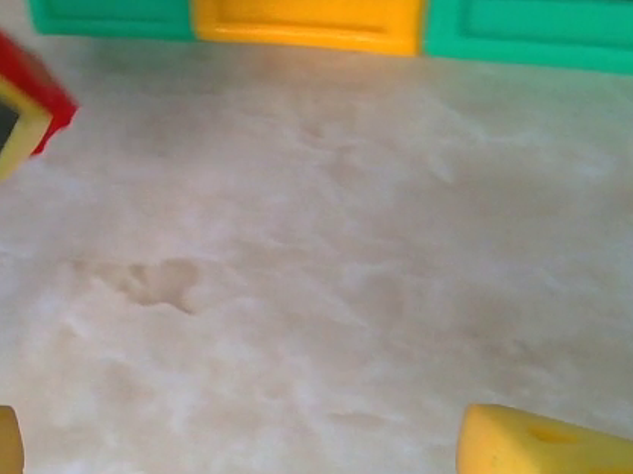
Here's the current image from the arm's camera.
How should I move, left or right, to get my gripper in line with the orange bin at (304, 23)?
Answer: Right
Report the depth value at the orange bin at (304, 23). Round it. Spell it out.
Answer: Thirty centimetres
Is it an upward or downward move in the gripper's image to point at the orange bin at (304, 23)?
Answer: Up
